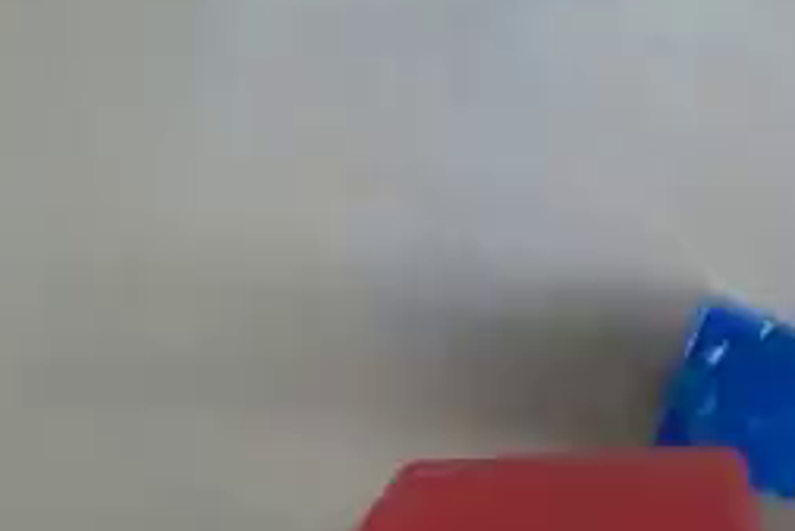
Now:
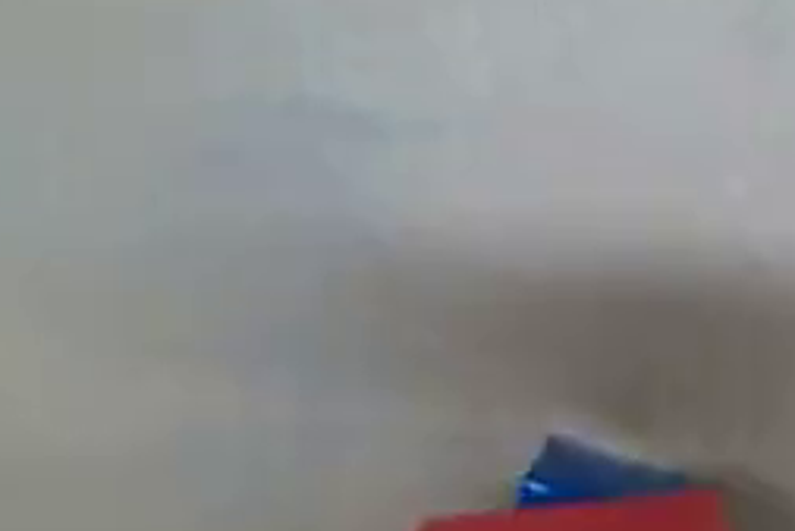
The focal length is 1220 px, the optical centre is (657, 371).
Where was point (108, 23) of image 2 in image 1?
out of view
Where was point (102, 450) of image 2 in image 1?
[271, 283]
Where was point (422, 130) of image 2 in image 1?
out of view
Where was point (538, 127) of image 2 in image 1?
out of view
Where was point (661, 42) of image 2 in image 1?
out of view
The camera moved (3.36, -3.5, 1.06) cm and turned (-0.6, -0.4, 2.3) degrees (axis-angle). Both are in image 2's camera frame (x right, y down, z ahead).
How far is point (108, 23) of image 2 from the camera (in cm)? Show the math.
Match in image 1: out of view, so can't triangulate
Depth by eye ≈ 24.1 cm
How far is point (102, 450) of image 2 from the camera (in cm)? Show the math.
Match in image 1: (271, 283)
Lens distortion: small
Without the rotation = (271, 283) rotated by (0.6, 0.4, -2.3) degrees = (277, 286)
Shift in x = 277 − 102 = 175 px
Pixels from centre = 277 − 657 = -380 px
Depth = (focal length × move right − pixels from centre × move ahead) / shift = (1220 × 3.36 − (-380) × 1.06) / 175 = (4099.2 − (-402.8)) / 175 = 4502 / 175 = 25.7 cm
